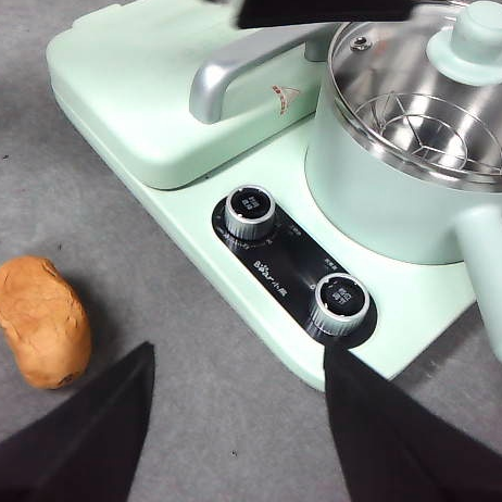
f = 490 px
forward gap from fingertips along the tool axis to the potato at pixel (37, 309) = 16.7 cm
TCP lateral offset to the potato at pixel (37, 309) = 12.6 cm to the left
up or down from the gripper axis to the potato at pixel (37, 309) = down
